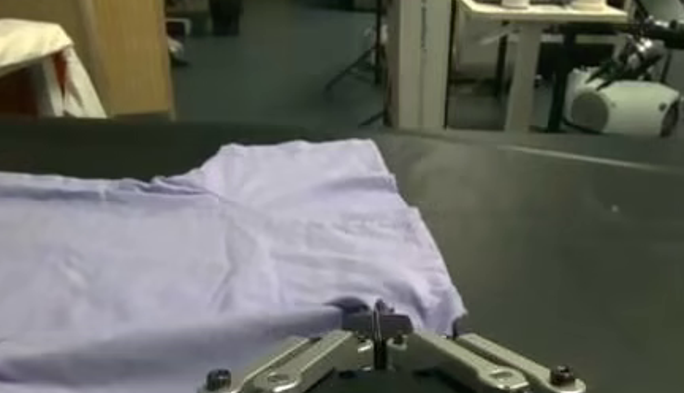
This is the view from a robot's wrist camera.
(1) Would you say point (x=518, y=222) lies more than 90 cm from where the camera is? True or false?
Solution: False.
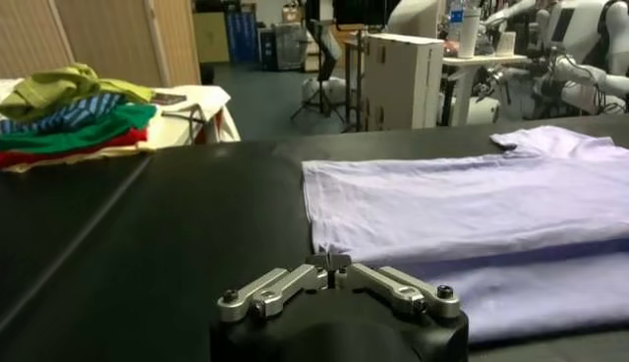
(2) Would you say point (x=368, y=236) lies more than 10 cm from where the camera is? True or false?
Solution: True.
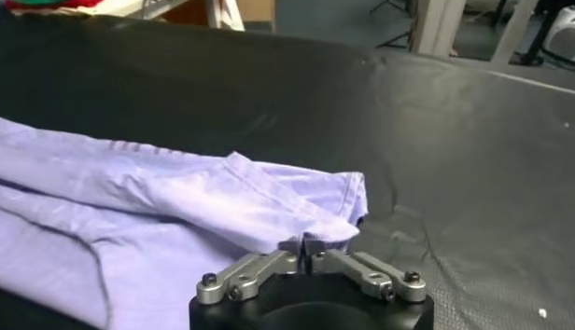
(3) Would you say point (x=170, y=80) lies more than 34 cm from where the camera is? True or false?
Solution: True.
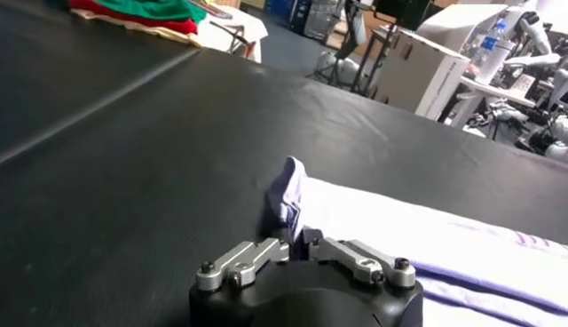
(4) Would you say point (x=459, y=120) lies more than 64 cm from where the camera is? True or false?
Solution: True.
